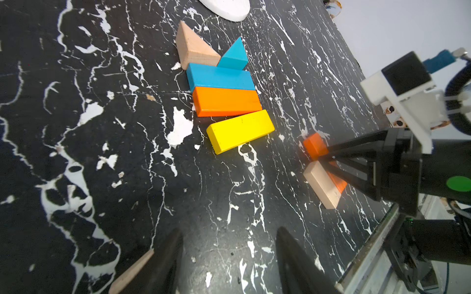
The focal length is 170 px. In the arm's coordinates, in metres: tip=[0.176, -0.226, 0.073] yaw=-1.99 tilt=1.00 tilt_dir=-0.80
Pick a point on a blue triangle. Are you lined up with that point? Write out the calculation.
Blue triangle: at (234, 60)
Where the gripper would land if it went straight down: (194, 232)
Gap right in the image ≈ 0.025 m
Gap up in the image ≈ 0.180 m
Image right, in the arm's axes = (cos(yaw), sin(yaw)) = (cos(-1.99), sin(-1.99)) = (-0.407, -0.913)
Image up, in the arm's axes = (-sin(yaw), cos(yaw)) = (0.913, -0.407)
Move = gap right × image right + gap up × image up = 0.025 × (-0.407, -0.913) + 0.180 × (0.913, -0.407) = (0.154, -0.096) m
Target = tip + move = (0.176, -0.226) + (0.154, -0.096) = (0.330, -0.322) m
Length of the move = √(0.154² + (-0.096)²) = 0.181 m
Lined up (within 0.02 m)? 0.181 ≥ 0.02, so no
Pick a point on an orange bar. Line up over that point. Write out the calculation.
Orange bar: at (216, 102)
Where the gripper would land if it went straight down: (194, 232)
Gap right in the image ≈ 0.010 m
Gap up in the image ≈ 0.124 m
Image right, in the arm's axes = (cos(yaw), sin(yaw)) = (cos(-1.99), sin(-1.99)) = (-0.407, -0.913)
Image up, in the arm's axes = (-sin(yaw), cos(yaw)) = (0.913, -0.407)
Move = gap right × image right + gap up × image up = 0.010 × (-0.407, -0.913) + 0.124 × (0.913, -0.407) = (0.109, -0.060) m
Target = tip + move = (0.176, -0.226) + (0.109, -0.060) = (0.285, -0.286) m
Length of the move = √(0.109² + (-0.060)²) = 0.124 m
Lined up before moving (within 0.02 m)? 0.124 ≥ 0.02, so no
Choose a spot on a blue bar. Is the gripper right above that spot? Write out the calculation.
Blue bar: at (205, 76)
Where the gripper would land if it went straight down: (194, 232)
Gap right in the image ≈ -0.007 m, after correcting for the viewing angle (in raw pixels, the point is right of the landing spot)
Gap up in the image ≈ 0.153 m
Image right, in the arm's axes = (cos(yaw), sin(yaw)) = (cos(-1.99), sin(-1.99)) = (-0.407, -0.913)
Image up, in the arm's axes = (-sin(yaw), cos(yaw)) = (0.913, -0.407)
Move = gap right × image right + gap up × image up = -0.007 × (-0.407, -0.913) + 0.153 × (0.913, -0.407) = (0.143, -0.056) m
Target = tip + move = (0.176, -0.226) + (0.143, -0.056) = (0.319, -0.282) m
Length of the move = √(0.143² + (-0.056)²) = 0.154 m
Lined up (within 0.02 m)? 0.154 ≥ 0.02, so no
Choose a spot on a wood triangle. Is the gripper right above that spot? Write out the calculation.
Wood triangle: at (195, 51)
Where the gripper would land if it went straight down: (194, 232)
Gap right in the image ≈ -0.024 m
Gap up in the image ≈ 0.165 m
Image right, in the arm's axes = (cos(yaw), sin(yaw)) = (cos(-1.99), sin(-1.99)) = (-0.407, -0.913)
Image up, in the arm's axes = (-sin(yaw), cos(yaw)) = (0.913, -0.407)
Move = gap right × image right + gap up × image up = -0.024 × (-0.407, -0.913) + 0.165 × (0.913, -0.407) = (0.160, -0.045) m
Target = tip + move = (0.176, -0.226) + (0.160, -0.045) = (0.336, -0.271) m
Length of the move = √(0.160² + (-0.045)²) = 0.166 m
Lined up (within 0.02 m)? 0.166 ≥ 0.02, so no
